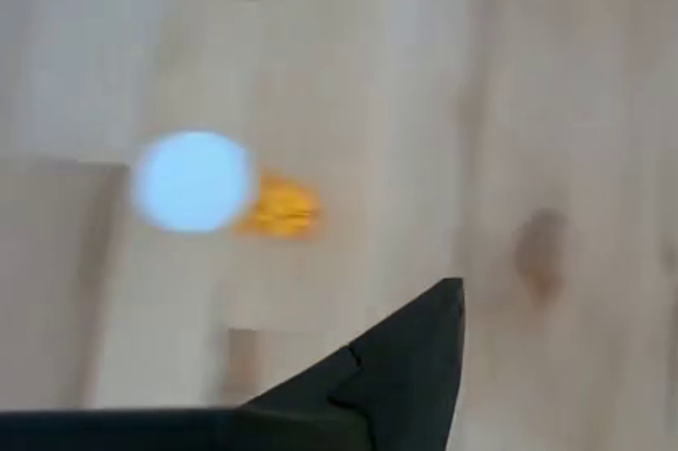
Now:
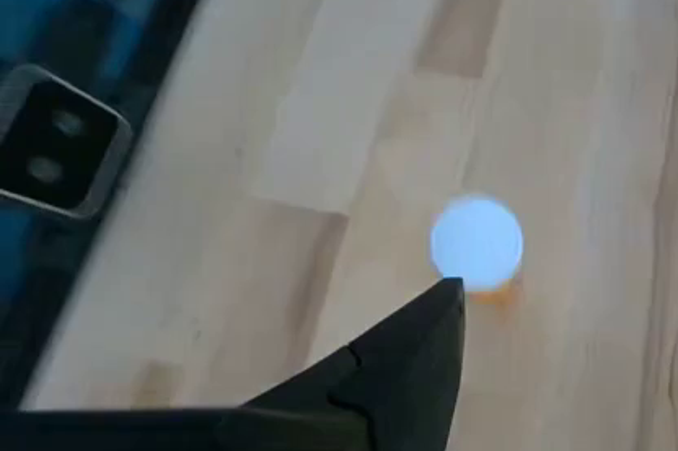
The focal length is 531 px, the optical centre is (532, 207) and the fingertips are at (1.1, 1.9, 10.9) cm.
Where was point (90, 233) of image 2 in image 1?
out of view
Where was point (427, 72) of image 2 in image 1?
out of view
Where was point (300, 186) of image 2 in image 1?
[70, 137]
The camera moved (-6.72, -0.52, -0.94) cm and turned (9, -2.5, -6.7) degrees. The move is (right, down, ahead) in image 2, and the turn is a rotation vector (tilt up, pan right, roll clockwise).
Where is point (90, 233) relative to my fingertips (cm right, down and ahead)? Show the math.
In image 1: out of view, so can't triangulate
Estimated depth ≈ 20.7 cm
Right of the camera ≈ -17.5 cm
Down from the camera ≈ 1.0 cm
Offset = (right, down, depth) − fingertips = (-17.5, 1.0, 20.7) − (1.1, 1.9, 10.9) = (-18.6, -0.9, 9.8) cm
Between the fingers? no
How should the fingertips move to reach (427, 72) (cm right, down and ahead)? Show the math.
In image 1: out of view, so can't triangulate
Estimated depth ≈ 23.2 cm
Right of the camera = (x − centre x) × depth ÷ focal length = (427 − 532) × 23.2 ÷ 531 = -4.6 cm
Down from the camera = (y − centre y) × depth ÷ focal length = (72 − 207) × 23.2 ÷ 531 = -5.9 cm
Offset = (right, down, depth) − fingertips = (-4.6, -5.9, 23.2) − (1.1, 1.9, 10.9) = (-5.7, -7.8, 12.3) cm
Between the fingers? no
